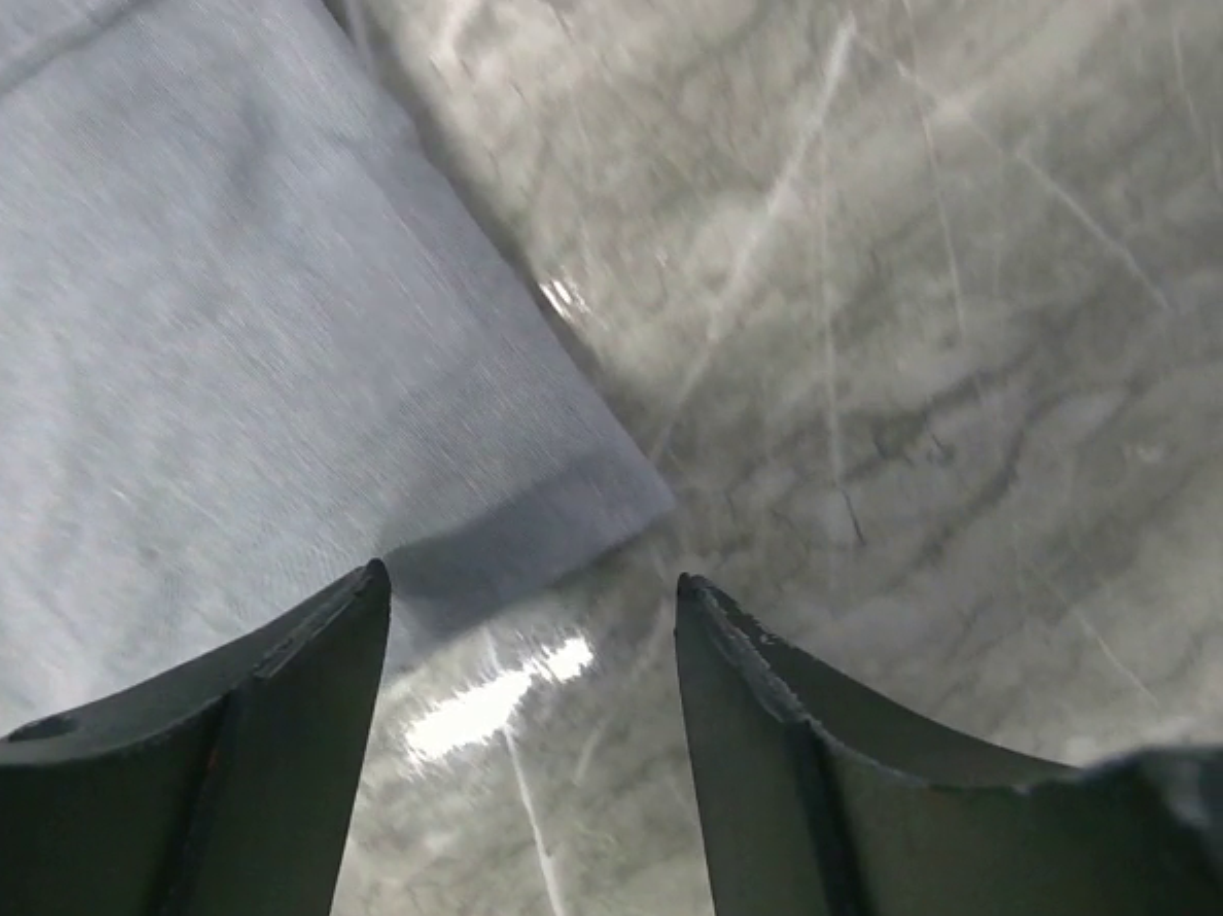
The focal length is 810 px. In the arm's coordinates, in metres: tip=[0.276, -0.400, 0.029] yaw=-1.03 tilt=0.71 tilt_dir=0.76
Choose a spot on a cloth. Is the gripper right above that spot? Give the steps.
Cloth: pixel (227, 363)
Going straight down, the gripper lands at: (538, 576)
Error right in the image: about -0.054 m
Error up in the image: about 0.040 m
Image right, in the arm's axes = (cos(yaw), sin(yaw)) = (cos(-1.03), sin(-1.03)) = (0.515, -0.857)
Image up, in the arm's axes = (-sin(yaw), cos(yaw)) = (0.857, 0.515)
Move = error right * image right + error up * image up = -0.054 * (0.515, -0.857) + 0.040 * (0.857, 0.515) = (0.006, 0.067) m
Target = tip + move = (0.276, -0.400) + (0.006, 0.067) = (0.282, -0.333) m
Length of the move = sqrt(0.006^2 + 0.067^2) = 0.067 m
Lined up (within 0.02 m)? 0.067 >= 0.02, so no
